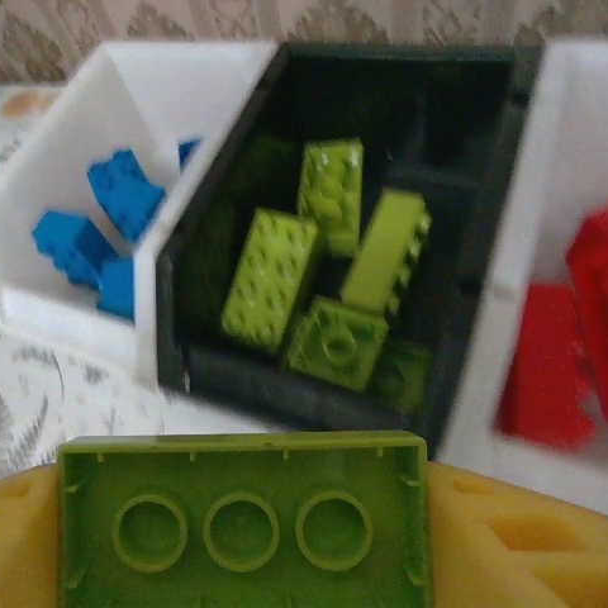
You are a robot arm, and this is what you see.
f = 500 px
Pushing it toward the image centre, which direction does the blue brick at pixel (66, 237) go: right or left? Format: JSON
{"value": "right"}
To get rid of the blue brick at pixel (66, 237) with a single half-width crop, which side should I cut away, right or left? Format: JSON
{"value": "left"}
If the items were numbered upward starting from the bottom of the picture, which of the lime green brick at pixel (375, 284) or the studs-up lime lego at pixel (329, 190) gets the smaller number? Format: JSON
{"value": "the lime green brick"}
